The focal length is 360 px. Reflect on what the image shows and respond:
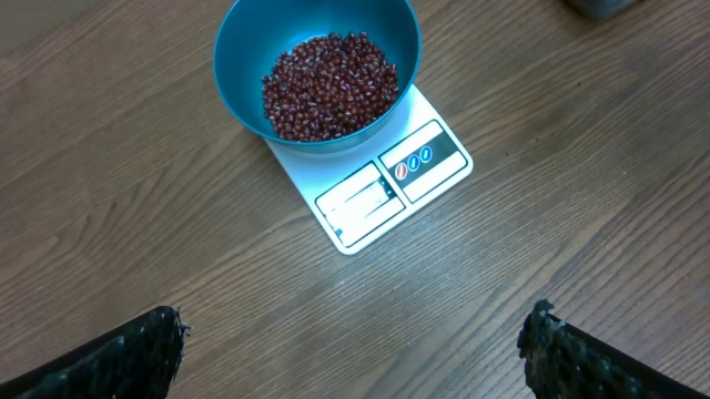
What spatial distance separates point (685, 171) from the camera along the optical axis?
336mm

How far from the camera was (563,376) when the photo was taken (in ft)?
0.268

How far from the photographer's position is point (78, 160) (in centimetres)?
40.1

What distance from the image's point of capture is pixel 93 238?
0.376 meters

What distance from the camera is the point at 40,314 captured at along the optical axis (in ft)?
1.186

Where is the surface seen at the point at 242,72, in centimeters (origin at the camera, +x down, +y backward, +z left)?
(-11.5, -32.3, 10.2)

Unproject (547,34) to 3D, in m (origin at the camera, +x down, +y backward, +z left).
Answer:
(-0.178, -0.384, -0.205)

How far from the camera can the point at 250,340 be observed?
33.6 cm

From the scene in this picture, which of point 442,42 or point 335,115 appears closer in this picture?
point 335,115

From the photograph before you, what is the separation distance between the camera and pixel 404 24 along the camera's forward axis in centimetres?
30.2

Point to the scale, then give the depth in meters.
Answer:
(383, 200), 0.339 meters

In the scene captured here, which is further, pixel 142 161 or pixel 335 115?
pixel 142 161

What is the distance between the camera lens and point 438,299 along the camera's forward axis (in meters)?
0.329

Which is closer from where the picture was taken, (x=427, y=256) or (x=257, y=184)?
(x=427, y=256)

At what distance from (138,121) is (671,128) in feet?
1.832

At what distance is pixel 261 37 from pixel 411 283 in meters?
0.268

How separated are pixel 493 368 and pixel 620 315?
12.1 centimetres

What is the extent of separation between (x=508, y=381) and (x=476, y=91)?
0.279m
